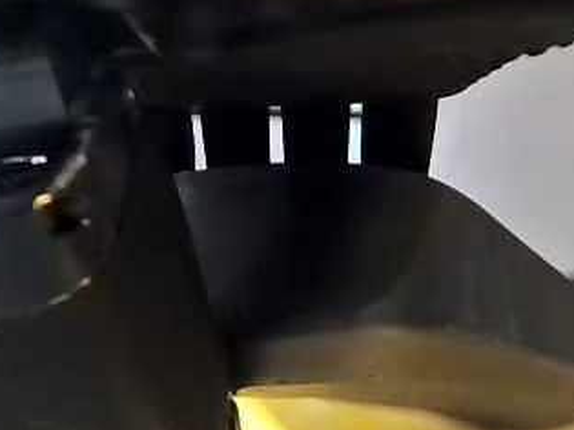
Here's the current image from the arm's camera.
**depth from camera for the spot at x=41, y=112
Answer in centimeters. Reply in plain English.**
The range from the camera to the spot at x=41, y=112 is 5 cm.

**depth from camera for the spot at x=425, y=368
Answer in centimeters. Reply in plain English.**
The range from the camera to the spot at x=425, y=368 is 9 cm.

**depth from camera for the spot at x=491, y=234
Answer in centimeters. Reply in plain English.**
The range from the camera to the spot at x=491, y=234 is 11 cm.

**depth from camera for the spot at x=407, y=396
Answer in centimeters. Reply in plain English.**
The range from the camera to the spot at x=407, y=396 is 10 cm.

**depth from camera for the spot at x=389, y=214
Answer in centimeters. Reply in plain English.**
The range from the camera to the spot at x=389, y=214 is 9 cm.

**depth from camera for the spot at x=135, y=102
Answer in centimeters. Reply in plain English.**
The range from the camera to the spot at x=135, y=102 is 6 cm.

